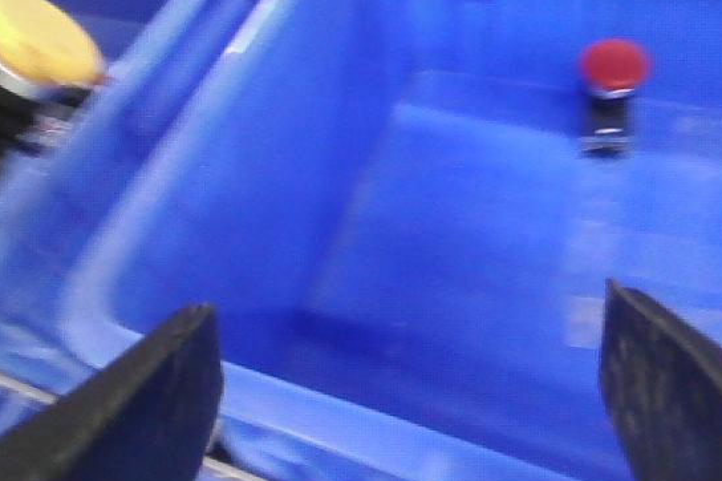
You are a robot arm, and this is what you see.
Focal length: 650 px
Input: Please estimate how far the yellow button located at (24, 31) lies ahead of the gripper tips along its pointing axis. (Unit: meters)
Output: ~0.101 m
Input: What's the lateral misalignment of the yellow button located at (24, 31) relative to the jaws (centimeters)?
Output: Left: 11.6 cm
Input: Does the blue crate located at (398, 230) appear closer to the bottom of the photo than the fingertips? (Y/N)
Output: N
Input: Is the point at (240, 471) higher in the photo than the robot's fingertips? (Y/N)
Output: N
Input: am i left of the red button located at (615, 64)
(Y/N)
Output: Y
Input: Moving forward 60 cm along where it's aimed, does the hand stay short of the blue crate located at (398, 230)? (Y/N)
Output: N
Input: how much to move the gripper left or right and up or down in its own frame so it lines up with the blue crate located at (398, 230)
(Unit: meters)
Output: Left: 0.004 m and down: 0.121 m
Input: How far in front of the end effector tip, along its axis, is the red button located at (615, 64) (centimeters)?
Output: ~28.7 cm
